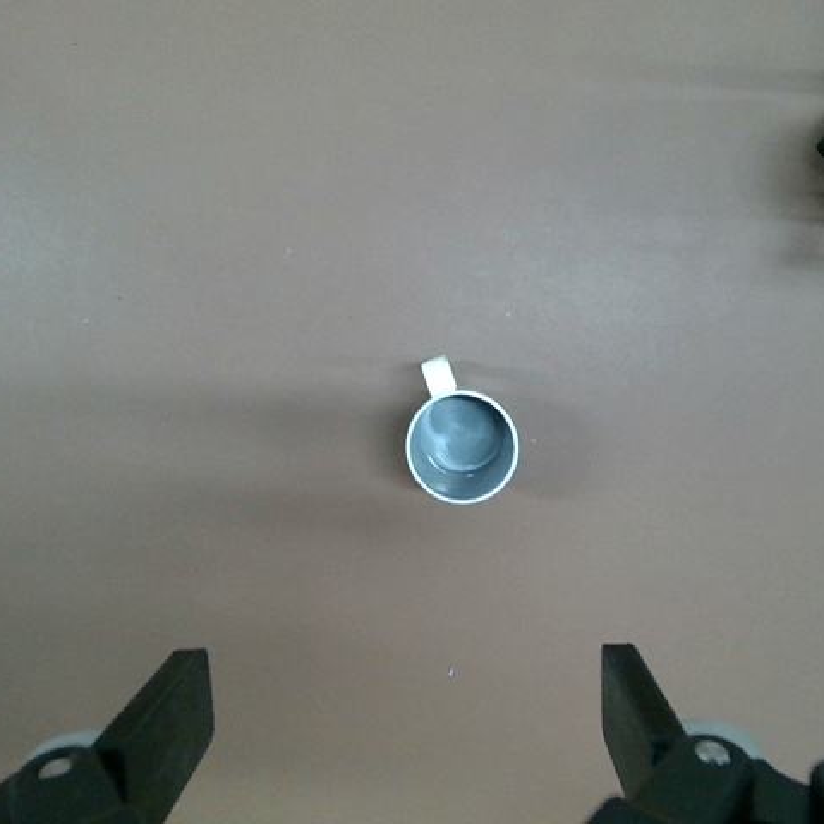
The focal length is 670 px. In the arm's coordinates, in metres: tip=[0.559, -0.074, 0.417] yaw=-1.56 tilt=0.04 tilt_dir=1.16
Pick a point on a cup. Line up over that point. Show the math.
Cup: at (460, 436)
Where the gripper would land: (451, 436)
Offset right in the image ≈ 0.009 m
Offset up in the image ≈ 0.000 m
Image right, in the arm's axes = (cos(yaw), sin(yaw)) = (cos(-1.56), sin(-1.56)) = (0.011, -1.000)
Image up, in the arm's axes = (-sin(yaw), cos(yaw)) = (1.000, 0.011)
Move = offset right × image right + offset up × image up = 0.009 × (0.011, -1.000) + 0.000 × (1.000, 0.011) = (0.000, -0.009) m
New position = tip + move = (0.559, -0.074) + (0.000, -0.009) = (0.559, -0.083) m
Length of the move = √(0.000² + (-0.009)²) = 0.009 m
Already lined up (within 0.02 m)? 0.009 < 0.02, so yes
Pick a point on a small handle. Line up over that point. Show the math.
Small handle: at (438, 369)
Where the gripper would land: (451, 436)
Offset right in the image ≈ -0.010 m
Offset up in the image ≈ 0.057 m
Image right, in the arm's axes = (cos(yaw), sin(yaw)) = (cos(-1.56), sin(-1.56)) = (0.011, -1.000)
Image up, in the arm's axes = (-sin(yaw), cos(yaw)) = (1.000, 0.011)
Move = offset right × image right + offset up × image up = -0.010 × (0.011, -1.000) + 0.057 × (1.000, 0.011) = (0.057, 0.011) m
New position = tip + move = (0.559, -0.074) + (0.057, 0.011) = (0.616, -0.063) m
Length of the move = √(0.057² + 0.011²) = 0.058 m
Already lined up (within 0.02 m)? 0.058 ≥ 0.02, so no
